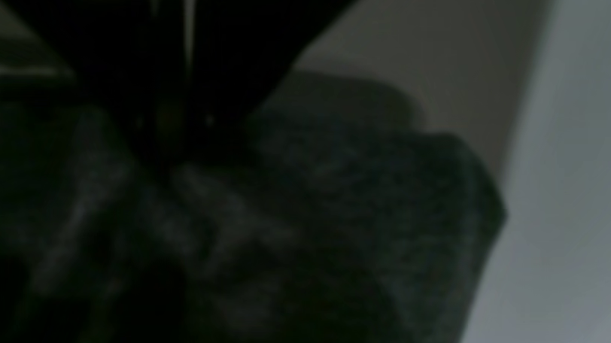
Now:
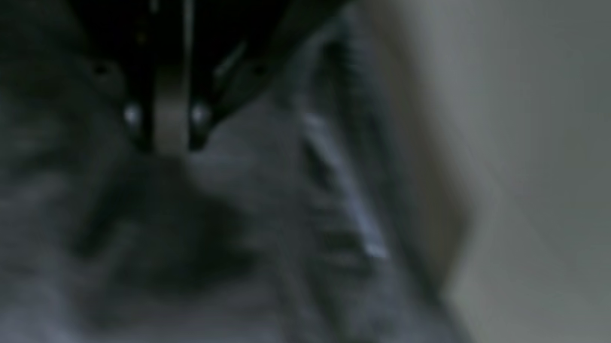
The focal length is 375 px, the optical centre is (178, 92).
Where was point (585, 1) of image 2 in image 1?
out of view
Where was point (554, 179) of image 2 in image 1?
out of view
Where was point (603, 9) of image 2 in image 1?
out of view
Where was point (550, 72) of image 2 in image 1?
out of view
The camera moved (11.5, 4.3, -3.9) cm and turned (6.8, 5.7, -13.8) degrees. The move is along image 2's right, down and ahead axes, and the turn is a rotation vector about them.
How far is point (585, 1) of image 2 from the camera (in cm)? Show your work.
Match in image 1: out of view, so can't triangulate
Depth by eye ≈ 22.1 cm
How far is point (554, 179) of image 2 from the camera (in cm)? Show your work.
Match in image 1: out of view, so can't triangulate
Depth by eye ≈ 21.0 cm
